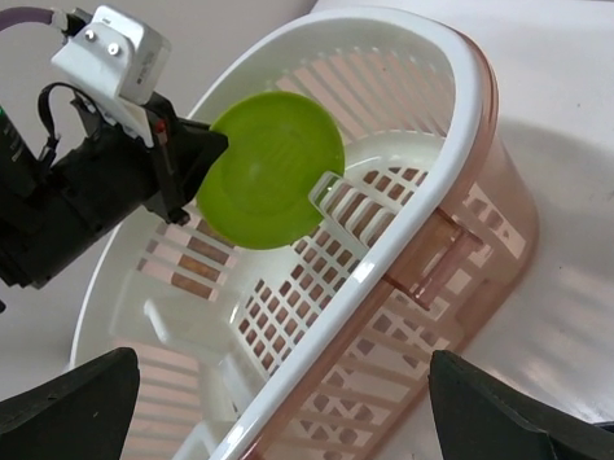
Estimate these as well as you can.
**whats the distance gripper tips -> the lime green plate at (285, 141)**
About 355 millimeters.

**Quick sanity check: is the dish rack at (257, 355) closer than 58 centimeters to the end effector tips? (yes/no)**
Yes.

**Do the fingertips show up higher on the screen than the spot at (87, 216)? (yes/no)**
No.

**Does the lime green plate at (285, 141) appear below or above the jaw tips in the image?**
Above.

